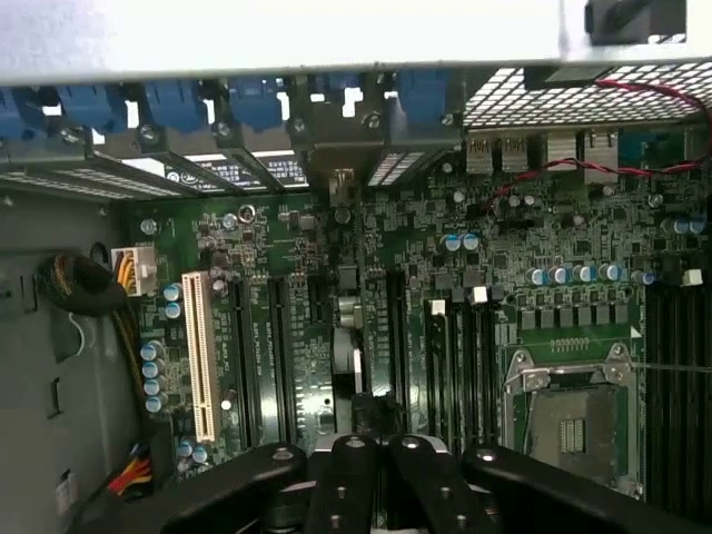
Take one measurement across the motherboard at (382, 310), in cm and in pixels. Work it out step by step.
Real span ~ 30.9 cm
Opposite edges: (135, 301), (704, 323)
Span in pixels = sqrt((704 - 135)**2 + (323 - 301)**2) = 569 px
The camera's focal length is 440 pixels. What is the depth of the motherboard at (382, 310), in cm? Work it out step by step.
Distance from the camera = focal length * real span / span in pixels = 440 * 30.9 / 569 = 23.9 cm
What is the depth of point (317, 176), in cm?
18.6
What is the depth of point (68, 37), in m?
0.07
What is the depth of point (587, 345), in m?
0.24
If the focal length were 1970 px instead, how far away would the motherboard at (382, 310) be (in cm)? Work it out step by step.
Distance from the camera = focal length * real span / span in pixels = 1970 * 30.9 / 569 = 107.0 cm
